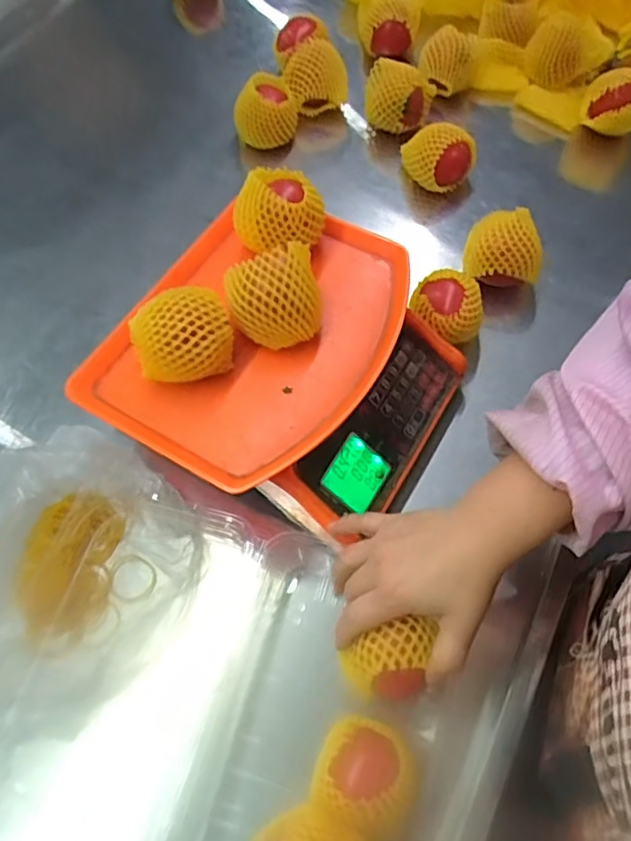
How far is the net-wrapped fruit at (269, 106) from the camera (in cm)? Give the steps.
Edges: (265, 72), (265, 151)
True span ≈ 10.5 cm
Apparent span = 151 - 72 = 79 px
Focal length ≈ 580 px
Depth = focal length × true span / apparent span = 580 × 10.5 / 79 = 77.1 cm
